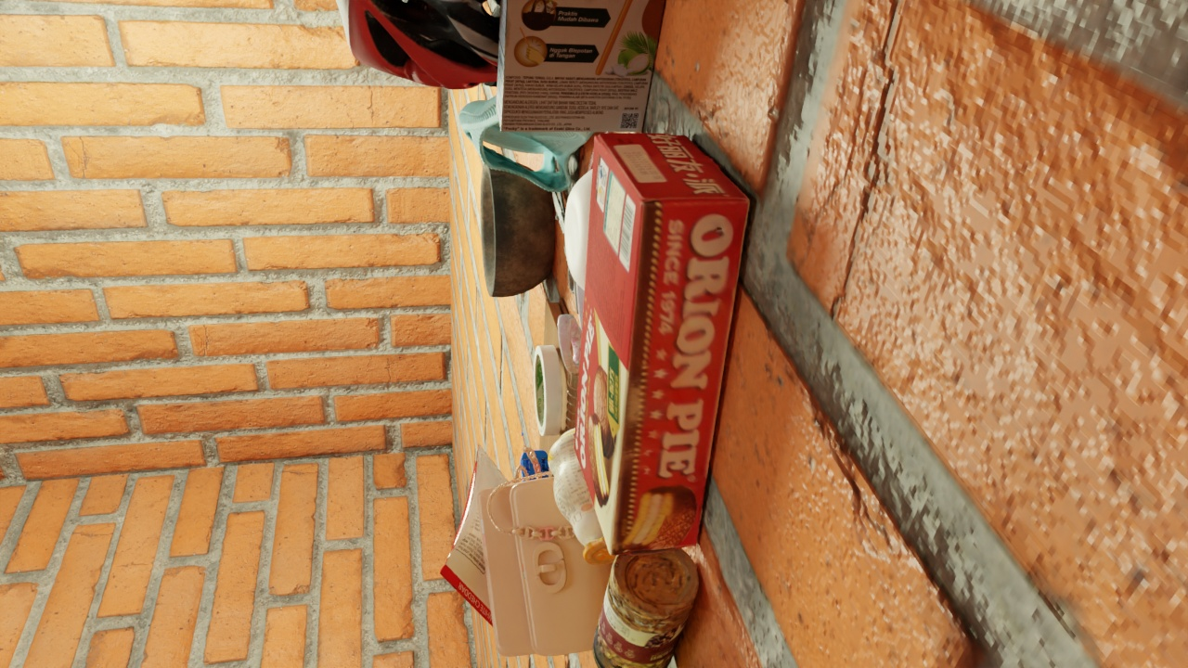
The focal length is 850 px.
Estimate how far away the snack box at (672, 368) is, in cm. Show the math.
Edge pixels: (672, 134), (648, 551)
Physical span across the view ≈ 25.4 cm
Span in the image = √((672 − 648)² + (551 − 134)²) = 418 px
Depth = focal length × physical span ÷ span in the image = 850 × 25.4 ÷ 418 = 51.7 cm
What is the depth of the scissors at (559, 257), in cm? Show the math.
Edge pixels: (552, 193), (571, 313)
Physical span across the view ≈ 12.3 cm
Span in the image = √((571 − 552)² + (313 − 193)²) = 121 px
Depth = focal length × physical span ÷ span in the image = 850 × 12.3 ÷ 121 = 86.4 cm
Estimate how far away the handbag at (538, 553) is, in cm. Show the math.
Edge pixels: (545, 471), (545, 655)
Physical span across the view ≈ 17.7 cm
Span in the image = 655 − 471 = 184 px
Depth = focal length × physical span ÷ span in the image = 850 × 17.7 ÷ 184 = 81.8 cm
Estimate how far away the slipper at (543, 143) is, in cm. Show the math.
Edge pixels: (459, 117), (572, 157)
Physical span across the view ≈ 11.4 cm
Span in the image = √((572 − 459)² + (157 − 117)²) = 120 px
Depth = focal length × physical span ÷ span in the image = 850 × 11.4 ÷ 120 = 80.8 cm
